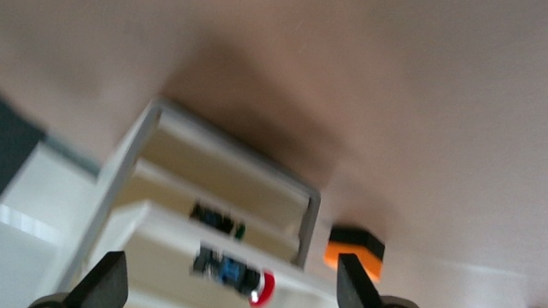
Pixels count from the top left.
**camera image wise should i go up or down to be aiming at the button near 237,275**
down

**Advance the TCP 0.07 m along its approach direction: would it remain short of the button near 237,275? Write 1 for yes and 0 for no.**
1

